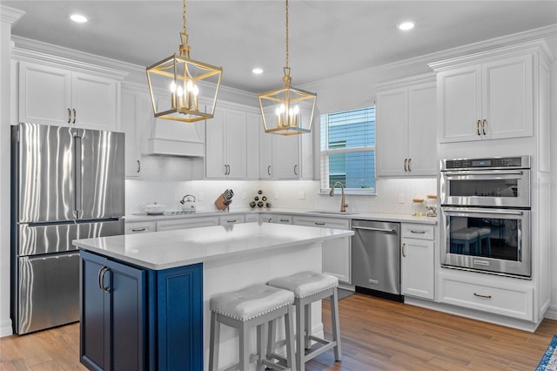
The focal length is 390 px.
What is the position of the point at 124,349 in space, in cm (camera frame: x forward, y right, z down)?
(223, -88, 94)

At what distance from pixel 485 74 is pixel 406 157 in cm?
120

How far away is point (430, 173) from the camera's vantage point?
14.3 feet

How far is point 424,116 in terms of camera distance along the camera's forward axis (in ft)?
14.4

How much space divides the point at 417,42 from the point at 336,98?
154 centimetres

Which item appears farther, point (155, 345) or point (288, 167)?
point (288, 167)

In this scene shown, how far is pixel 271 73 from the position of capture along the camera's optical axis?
210 inches

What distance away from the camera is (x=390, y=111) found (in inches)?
184

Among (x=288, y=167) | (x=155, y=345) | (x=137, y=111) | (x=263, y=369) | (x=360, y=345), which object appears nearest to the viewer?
(x=155, y=345)

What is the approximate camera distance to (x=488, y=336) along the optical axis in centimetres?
337

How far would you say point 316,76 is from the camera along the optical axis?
546cm

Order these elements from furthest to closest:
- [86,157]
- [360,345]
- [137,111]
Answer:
[137,111] → [86,157] → [360,345]

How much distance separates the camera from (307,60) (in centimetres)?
478

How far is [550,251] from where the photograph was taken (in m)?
3.89

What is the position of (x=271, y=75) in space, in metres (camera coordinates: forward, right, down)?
(5.42, -0.10, -1.53)

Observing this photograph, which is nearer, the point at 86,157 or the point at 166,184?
the point at 86,157

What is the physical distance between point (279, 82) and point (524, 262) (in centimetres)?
388

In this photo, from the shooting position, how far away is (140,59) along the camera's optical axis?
15.7 ft

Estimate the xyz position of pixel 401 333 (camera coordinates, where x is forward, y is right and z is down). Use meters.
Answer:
(3.43, 1.09, 1.31)

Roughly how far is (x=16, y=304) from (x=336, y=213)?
11.9 feet

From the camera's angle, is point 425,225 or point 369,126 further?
point 369,126

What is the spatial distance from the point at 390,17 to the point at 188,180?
3.44 m

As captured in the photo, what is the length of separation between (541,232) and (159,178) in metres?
4.42
